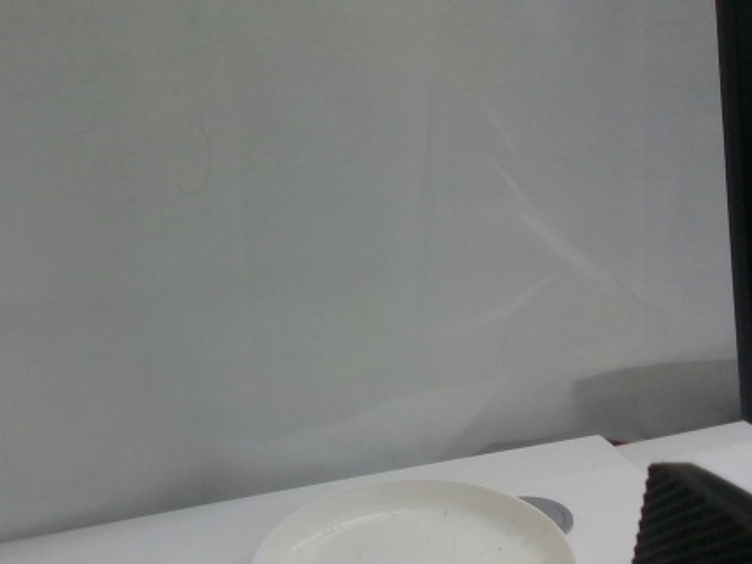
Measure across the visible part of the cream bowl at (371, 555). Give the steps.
Physical span ≈ 19.0 cm
Endpoints: (255, 555), (574, 555)
Apparent span = 574 - 255 = 319 px
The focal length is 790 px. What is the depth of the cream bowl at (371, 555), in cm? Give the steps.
Depth = focal length · physical span / apparent span = 790 · 19.0 / 319 = 47.1 cm
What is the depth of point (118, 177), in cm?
55.7
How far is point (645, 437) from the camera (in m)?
0.71
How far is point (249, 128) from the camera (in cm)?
56.5
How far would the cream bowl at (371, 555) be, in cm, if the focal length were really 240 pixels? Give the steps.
Depth = focal length · physical span / apparent span = 240 · 19.0 / 319 = 14.3 cm
